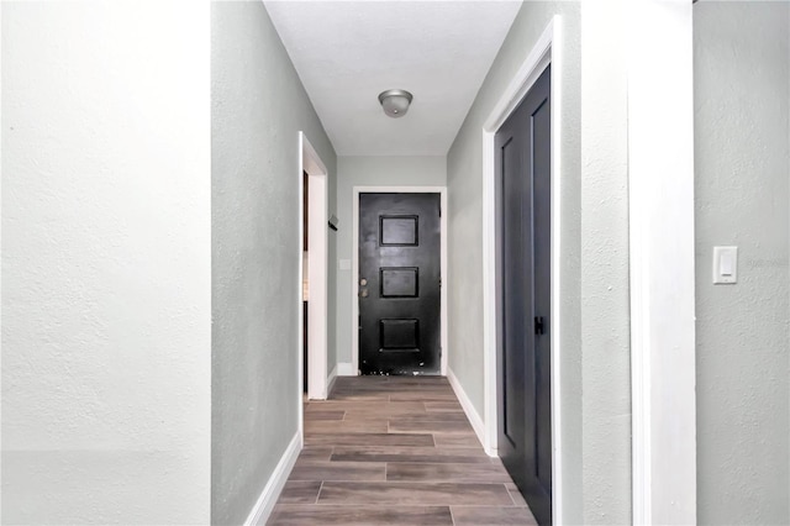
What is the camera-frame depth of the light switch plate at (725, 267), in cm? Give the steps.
Edges: (725, 245), (725, 284)
Physical span across the line of sight ≈ 11.4 cm
Span in the image = 284 − 245 = 39 px
Focal length ≈ 410 px
Distance = focal length × physical span / span in the image = 410 × 11.4 / 39 = 119.8 cm
